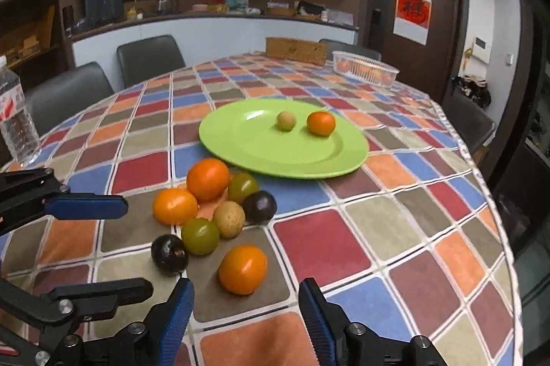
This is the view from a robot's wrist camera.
1. Which would the camera see as farther away: the lone orange or the white basket?
As for the lone orange and the white basket, the farther away is the white basket.
2. How far back from the lens is the wooden box? Measure in meters. A rough figure will do.
The distance from the camera to the wooden box is 0.76 m.
3. Would you mind estimating how wide the lone orange is? Measure in meters. A rough figure will do.
The lone orange is approximately 0.03 m in width.
